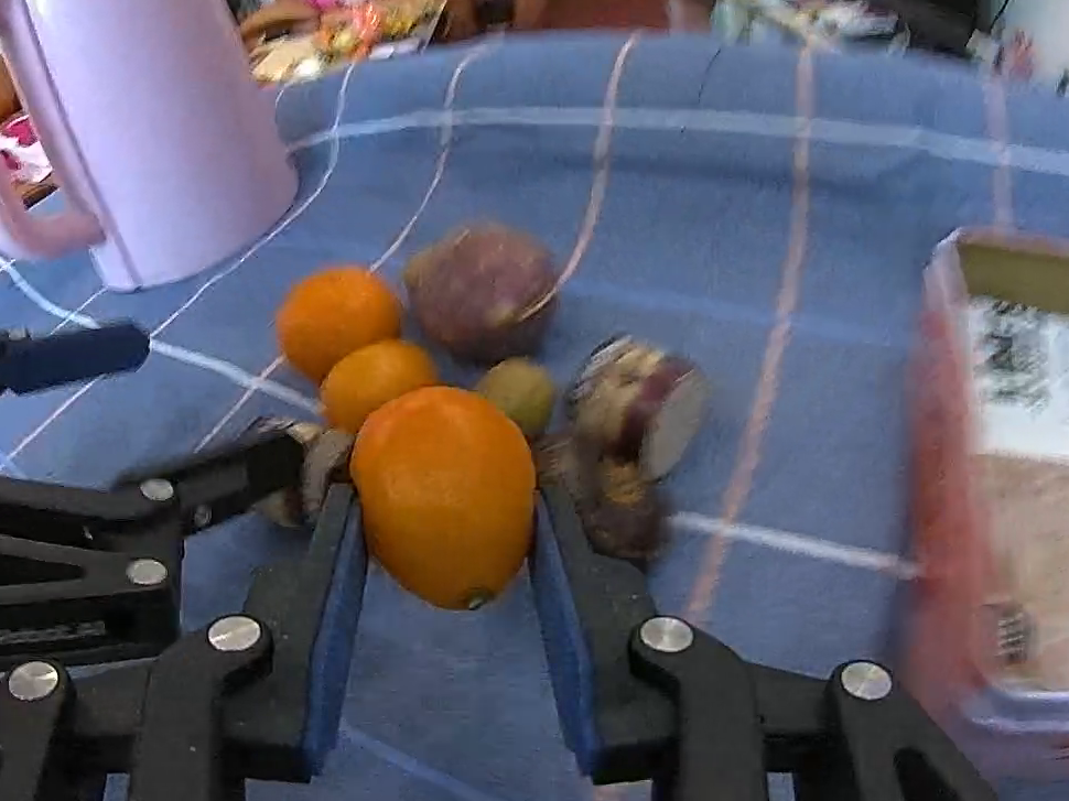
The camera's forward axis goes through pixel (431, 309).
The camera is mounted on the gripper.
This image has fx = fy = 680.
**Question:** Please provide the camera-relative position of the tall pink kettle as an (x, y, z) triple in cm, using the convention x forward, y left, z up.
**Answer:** [27.9, 16.6, 15.6]

